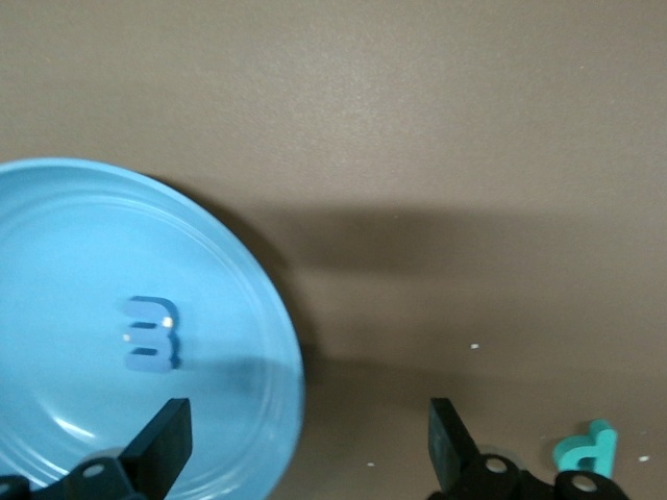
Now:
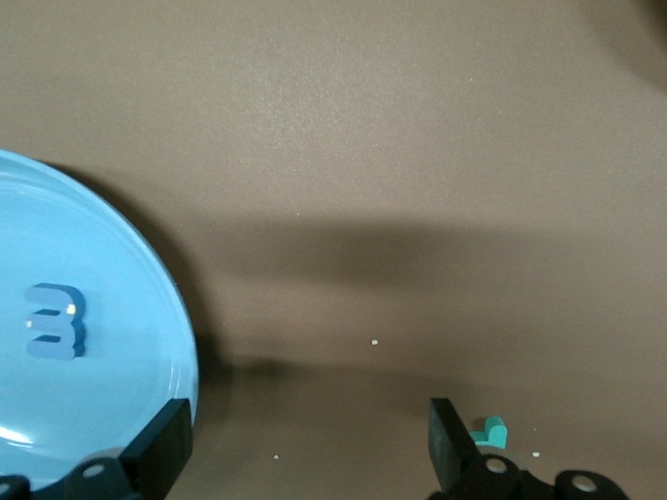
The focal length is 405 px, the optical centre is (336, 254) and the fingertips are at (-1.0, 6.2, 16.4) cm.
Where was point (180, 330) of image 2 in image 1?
[275, 338]
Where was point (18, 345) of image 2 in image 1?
[115, 358]
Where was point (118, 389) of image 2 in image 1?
[212, 400]
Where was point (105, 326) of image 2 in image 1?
[199, 337]
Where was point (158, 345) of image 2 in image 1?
[251, 354]
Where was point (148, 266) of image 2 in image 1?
[244, 275]
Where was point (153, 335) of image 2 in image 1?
[246, 345]
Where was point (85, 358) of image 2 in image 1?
[181, 371]
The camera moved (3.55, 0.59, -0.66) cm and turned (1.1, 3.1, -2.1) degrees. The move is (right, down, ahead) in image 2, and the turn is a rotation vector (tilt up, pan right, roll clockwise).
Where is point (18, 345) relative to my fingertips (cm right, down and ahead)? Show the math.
In image 1: (115, 358)
Lens distortion: small
Corrected for the turn = (115, 358) rotated by (-1.1, -3.1, 2.1) degrees = (80, 361)
Parallax in x = 80 - 18 = 62 px
Pixels from centre = 80 - 336 = -256 px
Depth = (focal length · move right - pixels from centre · move ahead) / parallax = (405 · 3.55 - (-256) · (-0.66)) / 62 = (1437.75 - 168.96) / 62 = 1268.79 / 62 = 20.5 cm
Right of the camera ≈ -16.3 cm
Down from the camera ≈ 4.6 cm
From the fingertips = (right, down, depth) - fingertips = (-16.3, 4.6, 20.5) - (-1.0, 6.2, 16.4) = (-15.3, -1.6, 4.1) cm
Between the fingers? no
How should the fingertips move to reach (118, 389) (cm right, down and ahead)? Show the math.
In image 1: (212, 400)
Lens distortion: small
Corrected for the turn = (212, 400) rotated by (-1.1, -3.1, 2.1) degrees = (181, 407)
Parallax in x = 181 - 118 = 63 px
Pixels from centre = 181 - 336 = -155 px
Depth = (focal length · move right - pixels from centre · move ahead) / parallax = (405 · 3.55 - (-155) · (-0.66)) / 63 = (1437.75 - 102.3) / 63 = 1335.45 / 63 = 21.2 cm
Right of the camera ≈ -11.5 cm
Down from the camera ≈ 7.2 cm
From the fingertips = (right, down, depth) - fingertips = (-11.5, 7.2, 21.2) - (-1.0, 6.2, 16.4) = (-10.5, 1.0, 4.8) cm
Between the fingers? no
